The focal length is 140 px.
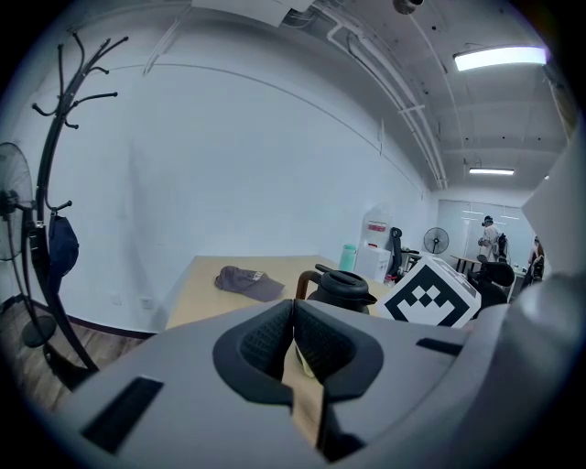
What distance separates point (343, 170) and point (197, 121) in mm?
1386

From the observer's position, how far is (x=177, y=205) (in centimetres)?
73.9

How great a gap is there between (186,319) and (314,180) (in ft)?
4.151

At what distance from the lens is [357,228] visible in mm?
1602

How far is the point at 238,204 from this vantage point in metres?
0.936

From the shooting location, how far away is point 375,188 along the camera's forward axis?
171.0 centimetres

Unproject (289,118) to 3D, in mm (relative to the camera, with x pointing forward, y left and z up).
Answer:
(1010, 34, 996)

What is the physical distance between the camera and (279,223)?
1108 millimetres

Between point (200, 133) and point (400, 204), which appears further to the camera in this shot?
point (400, 204)

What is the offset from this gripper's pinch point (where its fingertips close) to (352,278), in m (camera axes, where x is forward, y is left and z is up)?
(0.150, -0.109, -0.037)

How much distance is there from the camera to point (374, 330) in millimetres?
60

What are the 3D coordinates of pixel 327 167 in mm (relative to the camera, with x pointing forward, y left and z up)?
(1259, -326, 639)

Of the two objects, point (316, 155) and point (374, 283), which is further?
point (316, 155)

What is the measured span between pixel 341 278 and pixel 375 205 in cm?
169.9

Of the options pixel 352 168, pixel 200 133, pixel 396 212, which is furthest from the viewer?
pixel 396 212

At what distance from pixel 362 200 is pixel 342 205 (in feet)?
1.201

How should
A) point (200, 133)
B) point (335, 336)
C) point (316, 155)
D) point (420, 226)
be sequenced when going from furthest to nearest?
point (420, 226)
point (316, 155)
point (200, 133)
point (335, 336)

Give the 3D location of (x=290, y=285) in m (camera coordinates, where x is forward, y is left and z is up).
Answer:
(0.658, 0.015, -0.259)

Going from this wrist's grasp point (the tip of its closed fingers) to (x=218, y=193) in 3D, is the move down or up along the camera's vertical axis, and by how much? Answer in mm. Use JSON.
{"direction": "up", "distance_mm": 320}

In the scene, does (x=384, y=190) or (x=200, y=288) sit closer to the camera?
(x=200, y=288)

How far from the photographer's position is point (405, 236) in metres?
2.501

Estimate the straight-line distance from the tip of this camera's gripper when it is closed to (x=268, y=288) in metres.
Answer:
0.463

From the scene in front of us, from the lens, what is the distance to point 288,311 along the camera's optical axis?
10.0 cm

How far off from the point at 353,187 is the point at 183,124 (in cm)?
167.7

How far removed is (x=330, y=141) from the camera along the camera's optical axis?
48.99 inches

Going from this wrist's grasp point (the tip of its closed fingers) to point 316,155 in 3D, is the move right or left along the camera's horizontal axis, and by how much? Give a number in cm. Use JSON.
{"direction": "right", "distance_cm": 20.1}

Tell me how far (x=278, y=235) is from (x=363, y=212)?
3.742 ft
